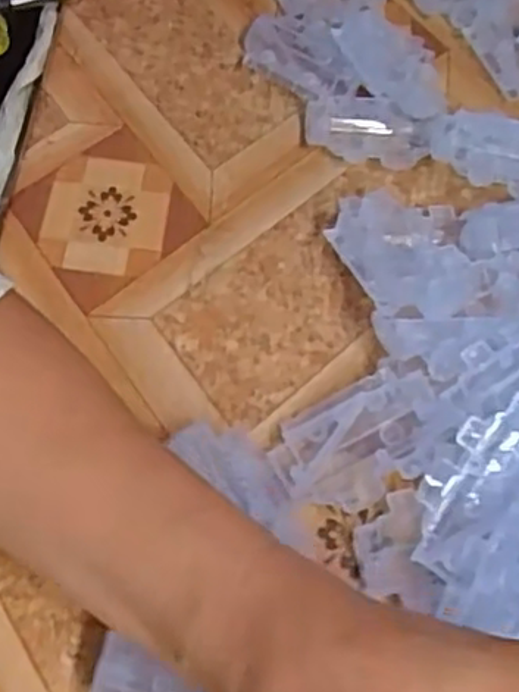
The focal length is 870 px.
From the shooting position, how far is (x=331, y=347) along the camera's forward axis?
0.393m

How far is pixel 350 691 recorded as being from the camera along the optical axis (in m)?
0.217

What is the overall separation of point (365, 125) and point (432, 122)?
34 mm

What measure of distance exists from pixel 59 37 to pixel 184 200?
132 millimetres

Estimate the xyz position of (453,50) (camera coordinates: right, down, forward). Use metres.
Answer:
(0.110, -0.167, 0.477)

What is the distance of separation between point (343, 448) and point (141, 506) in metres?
0.126

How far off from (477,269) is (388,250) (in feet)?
0.125

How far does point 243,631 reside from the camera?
0.234m

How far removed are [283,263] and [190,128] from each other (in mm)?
91

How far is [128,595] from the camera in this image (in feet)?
0.876

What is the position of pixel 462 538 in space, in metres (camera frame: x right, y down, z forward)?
(0.069, 0.063, 0.332)

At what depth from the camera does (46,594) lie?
339mm

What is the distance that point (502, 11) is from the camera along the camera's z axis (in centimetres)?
47.9

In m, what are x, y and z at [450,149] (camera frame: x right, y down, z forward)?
(0.094, -0.098, 0.425)

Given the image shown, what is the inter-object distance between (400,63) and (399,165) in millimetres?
56

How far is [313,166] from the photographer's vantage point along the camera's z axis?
43.2 centimetres

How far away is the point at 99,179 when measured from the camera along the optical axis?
0.418 meters

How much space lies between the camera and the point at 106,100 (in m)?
0.440
